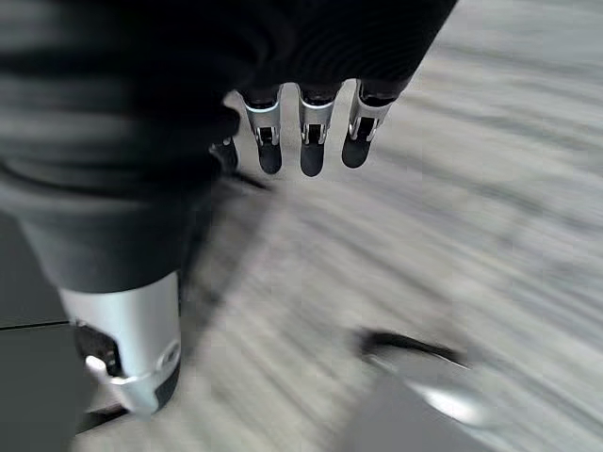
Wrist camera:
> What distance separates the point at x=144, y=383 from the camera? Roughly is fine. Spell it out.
nine centimetres
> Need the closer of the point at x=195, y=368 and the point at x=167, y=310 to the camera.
the point at x=167, y=310
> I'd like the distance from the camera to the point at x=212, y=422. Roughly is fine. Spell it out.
sixty-eight centimetres
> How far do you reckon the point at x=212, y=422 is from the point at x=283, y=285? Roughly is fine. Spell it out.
thirty-six centimetres
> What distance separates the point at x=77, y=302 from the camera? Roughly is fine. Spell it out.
seven centimetres
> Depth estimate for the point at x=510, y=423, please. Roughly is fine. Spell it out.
forty-three centimetres
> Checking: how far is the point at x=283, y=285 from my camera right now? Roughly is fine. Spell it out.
sixty-three centimetres
